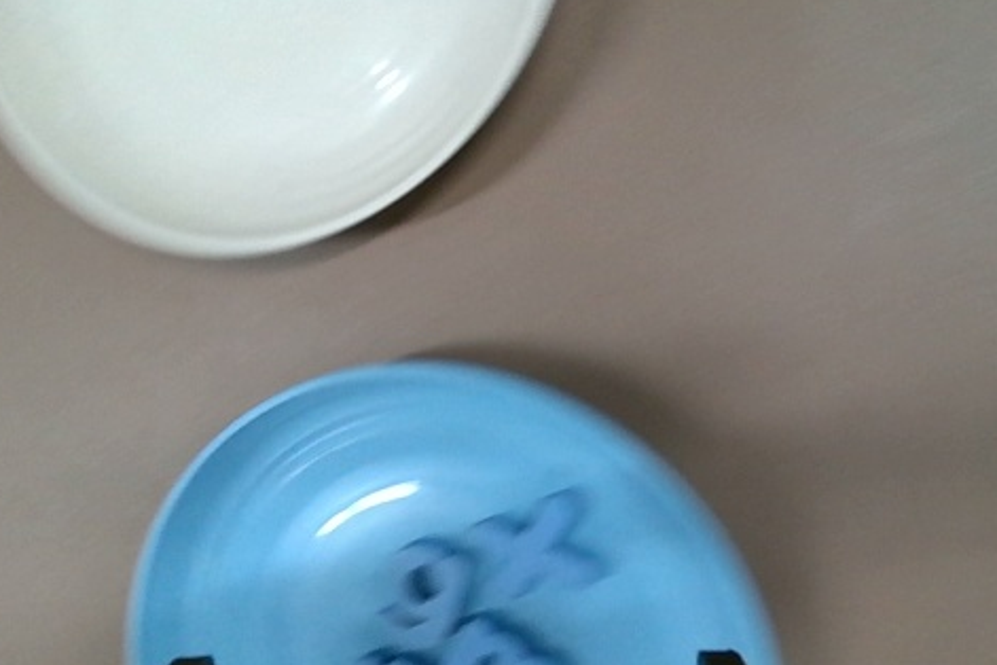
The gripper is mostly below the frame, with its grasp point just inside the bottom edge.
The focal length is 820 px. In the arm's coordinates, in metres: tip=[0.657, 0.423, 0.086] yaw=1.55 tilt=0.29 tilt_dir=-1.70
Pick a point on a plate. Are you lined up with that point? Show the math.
Plate: at (229, 49)
Spot straight below the gripper: (547, 555)
Error right in the picture ≈ -0.100 m
Error up in the picture ≈ 0.150 m
Picture right, in the arm's axes = (cos(yaw), sin(yaw)) = (cos(1.55), sin(1.55)) = (0.021, 1.000)
Picture up, in the arm's axes = (-sin(yaw), cos(yaw)) = (-1.000, 0.021)
Move = error right × picture right + error up × picture up = -0.100 × (0.021, 1.000) + 0.150 × (-1.000, 0.021) = (-0.152, -0.097) m
Goal = tip + move = (0.657, 0.423) + (-0.152, -0.097) = (0.505, 0.326) m
Distance to move = √((-0.152)² + (-0.097)²) = 0.180 m
Lined up (within 0.02 m)? 0.180 ≥ 0.02, so no
